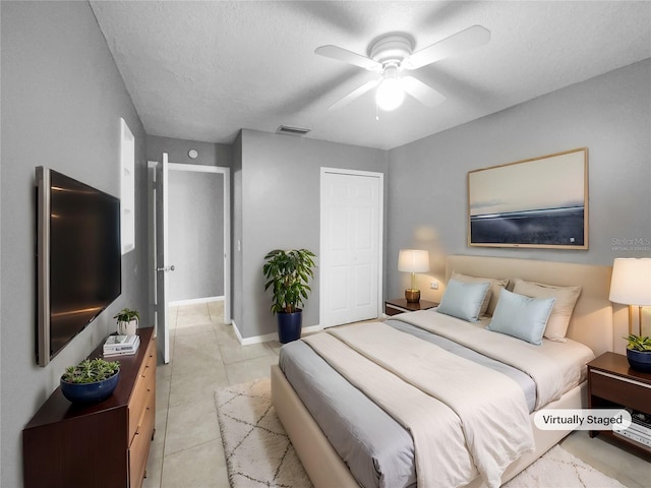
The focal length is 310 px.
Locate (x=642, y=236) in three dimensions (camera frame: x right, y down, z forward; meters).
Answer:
(2.36, -0.06, 2.34)

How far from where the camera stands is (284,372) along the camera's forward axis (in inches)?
92.9

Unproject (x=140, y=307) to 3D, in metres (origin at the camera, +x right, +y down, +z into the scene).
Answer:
(-2.04, 0.70, 3.46)

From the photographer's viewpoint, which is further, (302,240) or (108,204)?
(302,240)

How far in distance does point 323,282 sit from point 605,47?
356 centimetres

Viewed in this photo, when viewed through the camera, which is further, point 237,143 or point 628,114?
point 237,143

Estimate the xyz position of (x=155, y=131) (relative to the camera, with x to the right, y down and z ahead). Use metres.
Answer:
(-2.10, -1.39, 3.87)

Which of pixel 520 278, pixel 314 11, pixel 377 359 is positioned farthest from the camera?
pixel 520 278

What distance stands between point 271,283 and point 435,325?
1961 mm

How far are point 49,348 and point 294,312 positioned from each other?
2819 mm

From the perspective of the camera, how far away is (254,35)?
6.55ft

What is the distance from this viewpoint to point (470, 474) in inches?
58.9

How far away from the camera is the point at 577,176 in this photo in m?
2.68

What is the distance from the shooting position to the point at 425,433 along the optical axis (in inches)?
56.1

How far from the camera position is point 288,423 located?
211 cm

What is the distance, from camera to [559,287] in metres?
2.67

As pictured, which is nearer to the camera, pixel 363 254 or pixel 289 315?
pixel 289 315

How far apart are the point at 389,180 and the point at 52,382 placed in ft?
14.6

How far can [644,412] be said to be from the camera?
1935 millimetres

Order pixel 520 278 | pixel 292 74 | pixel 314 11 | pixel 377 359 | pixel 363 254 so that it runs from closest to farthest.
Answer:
1. pixel 314 11
2. pixel 377 359
3. pixel 292 74
4. pixel 520 278
5. pixel 363 254

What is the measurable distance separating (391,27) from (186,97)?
6.36 ft

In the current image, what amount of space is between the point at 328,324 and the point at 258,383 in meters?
1.70

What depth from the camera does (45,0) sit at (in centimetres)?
122
